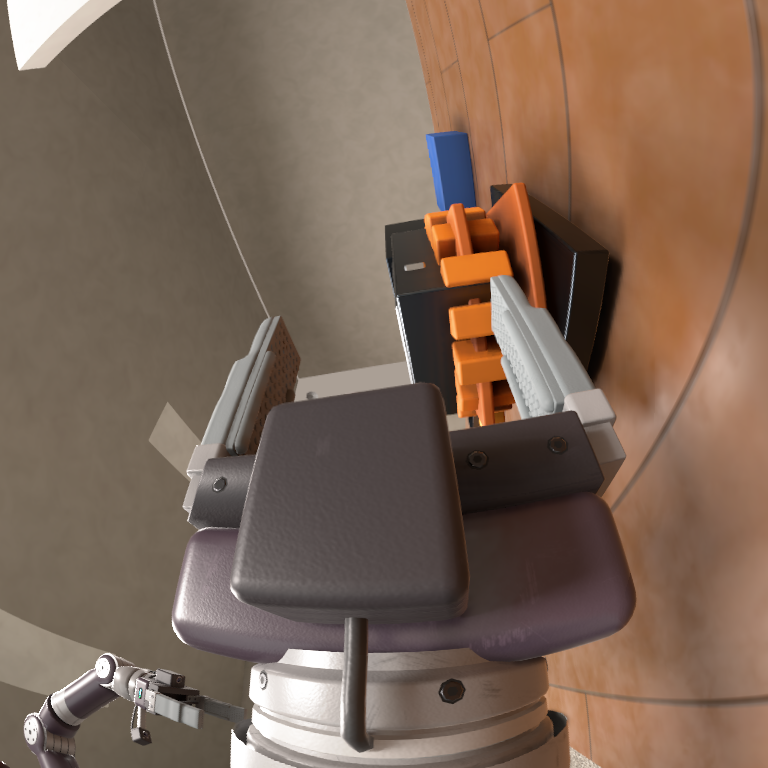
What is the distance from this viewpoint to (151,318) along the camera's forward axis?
4.030 m

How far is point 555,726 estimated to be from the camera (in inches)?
1.68

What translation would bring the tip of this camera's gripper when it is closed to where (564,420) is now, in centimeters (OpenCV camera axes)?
(3.8, 3.8, -8.6)

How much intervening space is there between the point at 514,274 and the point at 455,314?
0.063 m

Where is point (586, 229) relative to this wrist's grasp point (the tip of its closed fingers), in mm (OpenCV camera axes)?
(125, -67, 20)

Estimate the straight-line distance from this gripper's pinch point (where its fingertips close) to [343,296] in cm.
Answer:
805.4

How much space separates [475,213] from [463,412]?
139mm

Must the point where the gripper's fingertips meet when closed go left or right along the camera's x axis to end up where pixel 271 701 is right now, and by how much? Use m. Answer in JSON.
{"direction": "left", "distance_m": 0.020}

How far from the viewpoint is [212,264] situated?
5.713 metres

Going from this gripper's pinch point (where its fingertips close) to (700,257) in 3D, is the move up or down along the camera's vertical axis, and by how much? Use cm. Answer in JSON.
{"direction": "up", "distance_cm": 1.9}

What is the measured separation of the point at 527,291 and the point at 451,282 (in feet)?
0.161

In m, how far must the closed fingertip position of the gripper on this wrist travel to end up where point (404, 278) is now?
0.061

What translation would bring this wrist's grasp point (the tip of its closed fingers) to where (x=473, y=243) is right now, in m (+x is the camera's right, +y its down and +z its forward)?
(0.052, -0.056, 0.038)

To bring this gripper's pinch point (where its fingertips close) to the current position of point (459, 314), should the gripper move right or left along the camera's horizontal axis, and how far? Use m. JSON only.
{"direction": "right", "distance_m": 0.040}

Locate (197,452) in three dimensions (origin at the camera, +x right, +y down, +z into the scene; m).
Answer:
(-0.059, 0.022, 0.097)

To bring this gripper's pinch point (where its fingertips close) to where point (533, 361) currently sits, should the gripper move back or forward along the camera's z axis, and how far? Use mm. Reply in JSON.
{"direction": "back", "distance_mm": 57}

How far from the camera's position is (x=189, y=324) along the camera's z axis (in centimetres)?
492.9

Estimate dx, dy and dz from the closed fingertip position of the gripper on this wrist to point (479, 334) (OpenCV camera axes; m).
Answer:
(0.051, 0.002, 0.031)

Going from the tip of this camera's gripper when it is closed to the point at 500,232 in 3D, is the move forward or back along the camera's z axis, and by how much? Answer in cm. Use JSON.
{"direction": "forward", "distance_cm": 6.2}

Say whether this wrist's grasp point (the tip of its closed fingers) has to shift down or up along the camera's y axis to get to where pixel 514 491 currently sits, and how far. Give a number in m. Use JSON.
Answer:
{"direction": "down", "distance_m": 0.050}
